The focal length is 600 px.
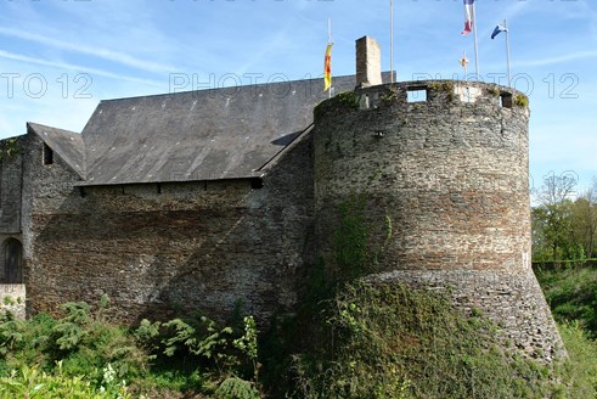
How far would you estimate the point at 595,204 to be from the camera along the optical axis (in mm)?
43249

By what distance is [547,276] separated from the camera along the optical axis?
1093 inches

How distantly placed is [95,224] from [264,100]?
7128mm

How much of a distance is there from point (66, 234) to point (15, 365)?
193 inches

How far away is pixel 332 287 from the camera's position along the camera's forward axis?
15125 mm

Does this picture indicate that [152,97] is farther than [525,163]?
Yes

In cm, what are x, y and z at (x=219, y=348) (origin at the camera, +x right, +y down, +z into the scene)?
(-225, 424, 1705)

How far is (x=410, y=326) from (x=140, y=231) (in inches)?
388

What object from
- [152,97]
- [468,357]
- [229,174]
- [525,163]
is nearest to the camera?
[468,357]

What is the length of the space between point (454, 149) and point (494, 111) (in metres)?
1.45

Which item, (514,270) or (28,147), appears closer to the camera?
(514,270)

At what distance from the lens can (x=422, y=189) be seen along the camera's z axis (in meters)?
14.3

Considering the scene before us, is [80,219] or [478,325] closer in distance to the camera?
[478,325]

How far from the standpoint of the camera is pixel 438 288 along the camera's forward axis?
13.8m

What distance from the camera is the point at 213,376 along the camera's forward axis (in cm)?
1619

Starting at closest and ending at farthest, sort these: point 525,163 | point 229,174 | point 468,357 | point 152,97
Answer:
1. point 468,357
2. point 525,163
3. point 229,174
4. point 152,97

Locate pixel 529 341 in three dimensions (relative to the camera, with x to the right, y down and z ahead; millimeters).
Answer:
(5244, 3217, 13733)

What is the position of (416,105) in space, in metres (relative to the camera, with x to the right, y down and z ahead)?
(2.81, -2.24, 14.52)

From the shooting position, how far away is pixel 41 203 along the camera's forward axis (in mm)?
21087

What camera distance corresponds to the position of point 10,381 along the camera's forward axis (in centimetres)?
722

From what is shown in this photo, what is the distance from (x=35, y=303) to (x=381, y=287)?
1299 cm

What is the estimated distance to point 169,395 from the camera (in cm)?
1625

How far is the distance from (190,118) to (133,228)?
4.67m
